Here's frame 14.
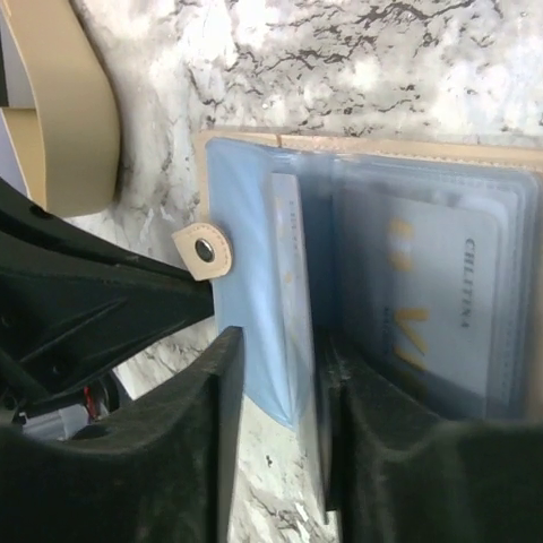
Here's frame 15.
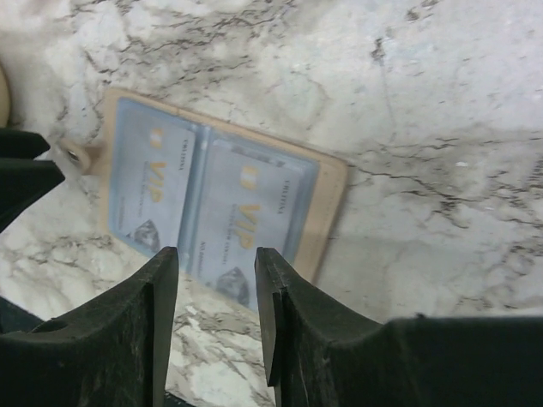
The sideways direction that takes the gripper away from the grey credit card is right.
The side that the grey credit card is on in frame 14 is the right.
